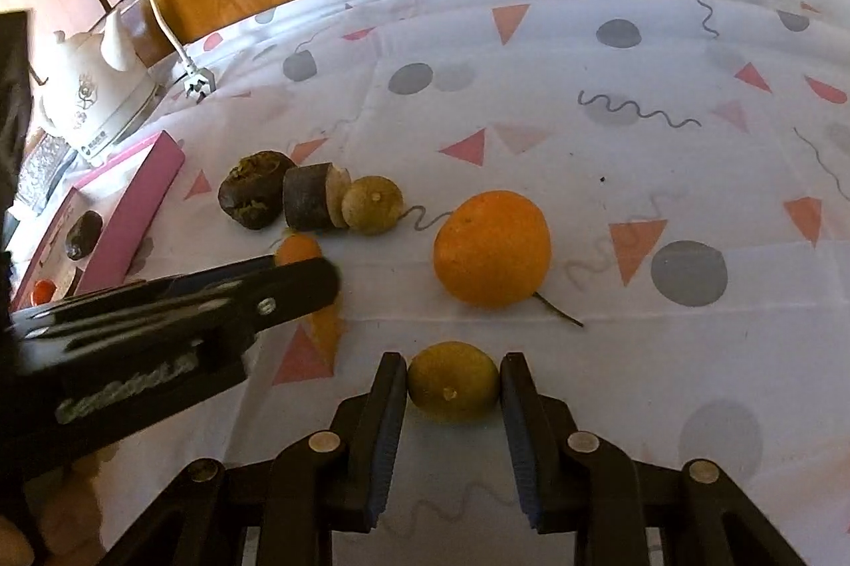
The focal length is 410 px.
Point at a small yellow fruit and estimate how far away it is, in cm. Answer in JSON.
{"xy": [451, 380], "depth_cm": 10.6}
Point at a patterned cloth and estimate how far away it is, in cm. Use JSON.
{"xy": [754, 161], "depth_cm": 15.1}
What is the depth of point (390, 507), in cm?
10.9
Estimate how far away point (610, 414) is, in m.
0.11
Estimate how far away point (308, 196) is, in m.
0.16
